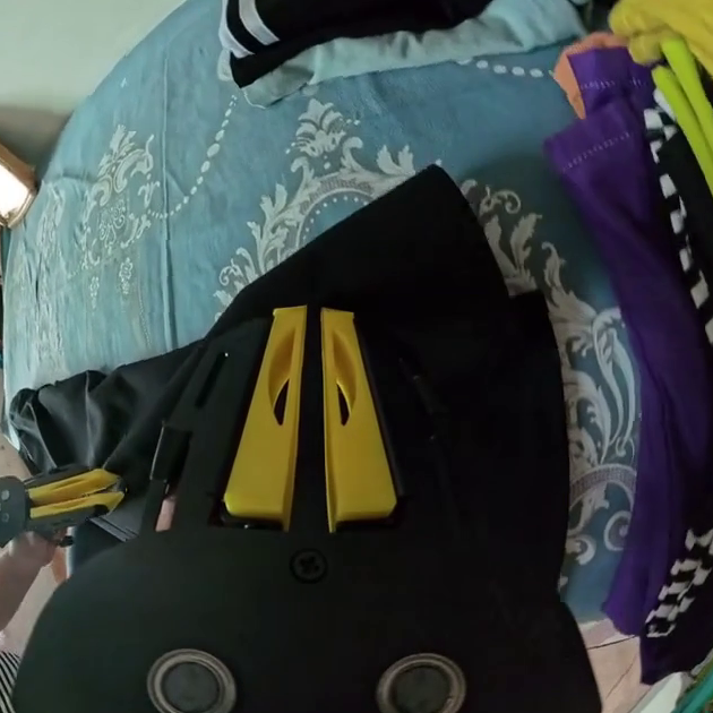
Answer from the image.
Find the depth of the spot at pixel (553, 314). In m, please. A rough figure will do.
About 0.21 m
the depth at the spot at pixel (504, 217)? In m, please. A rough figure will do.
About 0.22 m
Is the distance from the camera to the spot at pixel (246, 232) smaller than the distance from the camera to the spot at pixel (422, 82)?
No
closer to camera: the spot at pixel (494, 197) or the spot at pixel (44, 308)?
The spot at pixel (494, 197)
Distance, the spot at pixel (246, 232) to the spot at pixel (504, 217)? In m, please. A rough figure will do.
About 0.25 m
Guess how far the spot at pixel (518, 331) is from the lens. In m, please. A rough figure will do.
About 0.21 m
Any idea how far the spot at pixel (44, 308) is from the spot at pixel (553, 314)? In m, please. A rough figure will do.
About 1.05 m
